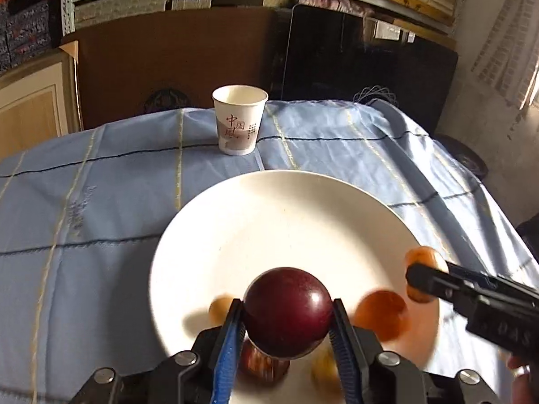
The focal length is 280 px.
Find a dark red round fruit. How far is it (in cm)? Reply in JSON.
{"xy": [288, 309], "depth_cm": 10.3}
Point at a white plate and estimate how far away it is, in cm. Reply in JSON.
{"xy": [245, 222], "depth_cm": 28.1}
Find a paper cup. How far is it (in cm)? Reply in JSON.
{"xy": [240, 126], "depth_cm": 33.2}
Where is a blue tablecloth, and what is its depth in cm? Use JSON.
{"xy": [66, 222], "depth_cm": 25.1}
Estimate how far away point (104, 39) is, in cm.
67.2
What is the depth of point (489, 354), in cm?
22.9
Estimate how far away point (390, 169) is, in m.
0.412
